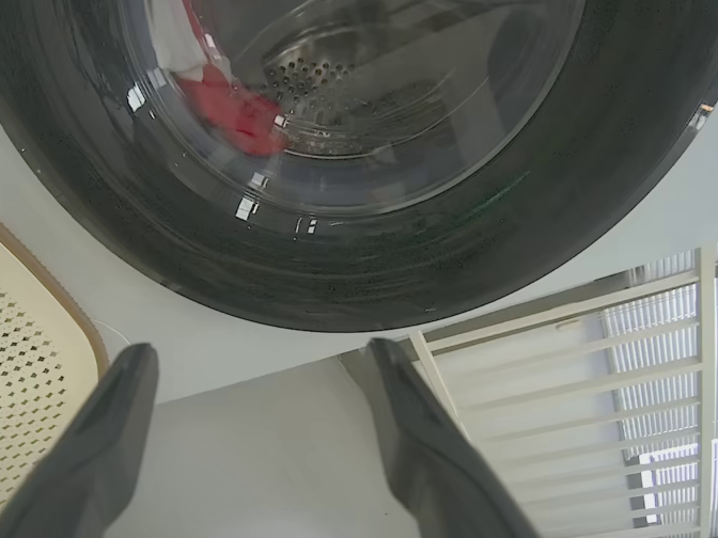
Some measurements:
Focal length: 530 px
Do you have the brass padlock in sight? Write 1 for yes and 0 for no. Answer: 0
Locate the drum with one point. If something is missing from the image, reply can't see it. Answer: (330,85)
what is distance of the point at (563,106) to the camera Answer: 35.6 cm
